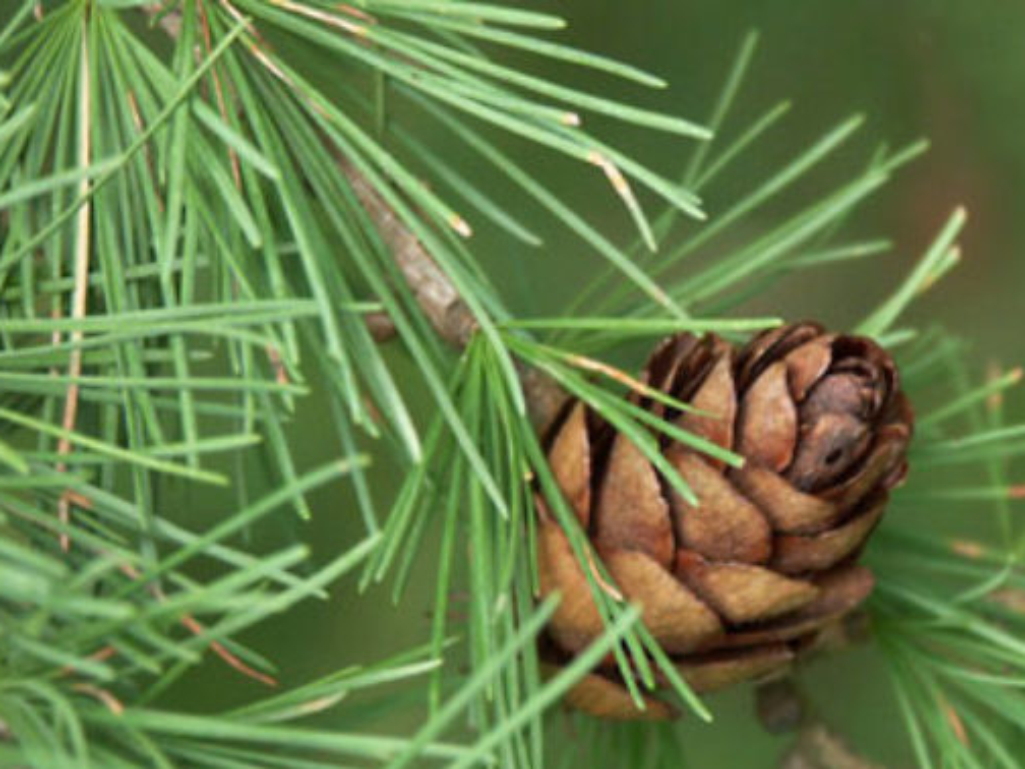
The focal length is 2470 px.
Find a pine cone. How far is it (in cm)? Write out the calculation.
Location: (739, 517)
Endpoints: (568, 696), (877, 346)
Span in the image = sqrt((877 - 568)^2 + (696 - 346)^2) = 467 px
True span: about 2.9 cm
Depth = focal length * true span / span in the image = 2470 * 2.9 / 467 = 15.3 cm
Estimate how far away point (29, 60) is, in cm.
15.1
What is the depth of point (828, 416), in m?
0.152
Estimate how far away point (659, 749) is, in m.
0.175
